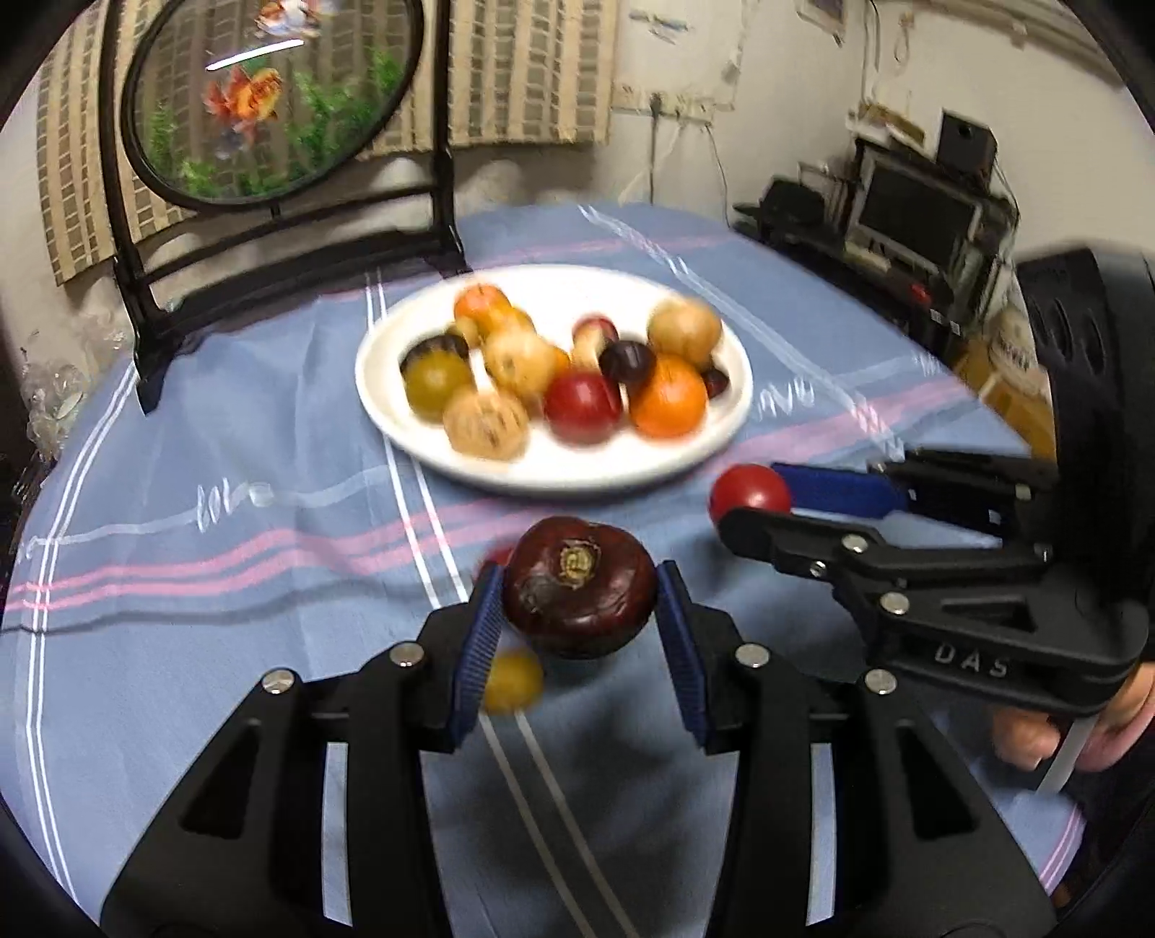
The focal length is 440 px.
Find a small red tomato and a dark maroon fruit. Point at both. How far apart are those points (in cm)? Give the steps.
Small red tomato: at (583, 405), depth: about 22.4 cm
Dark maroon fruit: at (579, 591), depth: about 10.6 cm
Gap in the image plane: about 5.9 cm
Depth gap = 22.4 - 10.6 = 11.8 cm
Total distance = sqrt(gap in the image plane^2 + depth gap^2) = sqrt(5.9^2 + 11.8^2) = 13.2 cm
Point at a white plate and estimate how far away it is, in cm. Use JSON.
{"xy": [555, 294], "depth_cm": 36.0}
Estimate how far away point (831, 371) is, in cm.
32.7
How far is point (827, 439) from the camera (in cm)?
26.8
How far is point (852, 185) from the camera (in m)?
1.108
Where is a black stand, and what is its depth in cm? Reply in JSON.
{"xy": [315, 268], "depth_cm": 35.6}
